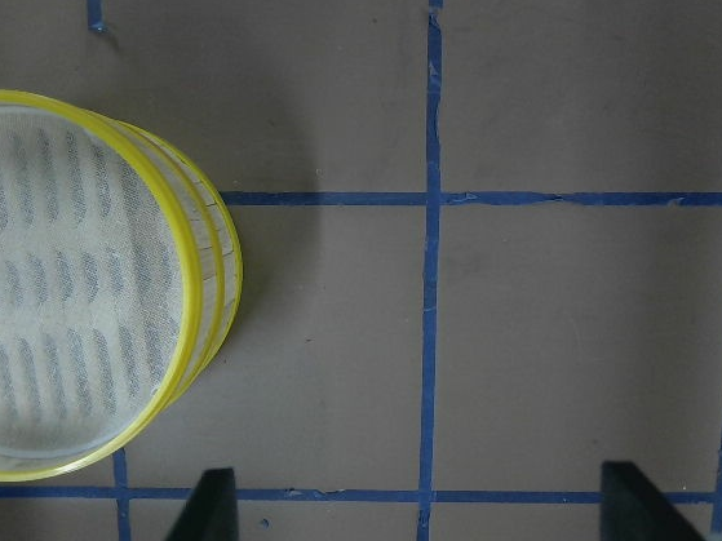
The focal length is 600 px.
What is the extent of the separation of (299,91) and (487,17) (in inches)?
5.66

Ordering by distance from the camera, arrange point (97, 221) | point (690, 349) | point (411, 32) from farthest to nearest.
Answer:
point (690, 349), point (411, 32), point (97, 221)

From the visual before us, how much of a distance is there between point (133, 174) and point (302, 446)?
9.76 inches

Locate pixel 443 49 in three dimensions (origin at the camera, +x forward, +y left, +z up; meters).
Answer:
(0.426, -0.059, 0.158)

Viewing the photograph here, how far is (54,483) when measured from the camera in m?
0.494

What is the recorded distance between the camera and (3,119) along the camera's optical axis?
34.8cm

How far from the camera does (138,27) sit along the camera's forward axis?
0.430 m

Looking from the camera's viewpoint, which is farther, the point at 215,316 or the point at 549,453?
the point at 549,453

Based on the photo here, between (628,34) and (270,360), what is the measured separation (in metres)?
0.356

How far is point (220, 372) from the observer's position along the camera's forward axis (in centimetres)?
47.3

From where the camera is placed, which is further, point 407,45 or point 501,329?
point 501,329

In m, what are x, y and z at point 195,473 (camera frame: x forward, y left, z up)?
(0.488, 0.133, -0.163)

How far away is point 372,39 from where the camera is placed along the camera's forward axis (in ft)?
1.401

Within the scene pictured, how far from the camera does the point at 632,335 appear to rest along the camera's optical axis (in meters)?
0.456

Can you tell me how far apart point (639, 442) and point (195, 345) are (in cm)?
35.0

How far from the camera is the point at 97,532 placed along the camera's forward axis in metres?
0.500

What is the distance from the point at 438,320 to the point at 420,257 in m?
0.051

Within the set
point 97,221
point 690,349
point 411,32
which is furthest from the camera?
point 690,349

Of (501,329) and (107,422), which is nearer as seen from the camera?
(107,422)

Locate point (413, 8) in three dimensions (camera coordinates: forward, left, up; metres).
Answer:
(0.422, -0.037, 0.186)

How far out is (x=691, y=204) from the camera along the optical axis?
0.438 metres

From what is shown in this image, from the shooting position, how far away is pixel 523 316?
457 millimetres

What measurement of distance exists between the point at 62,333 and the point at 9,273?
4.9cm
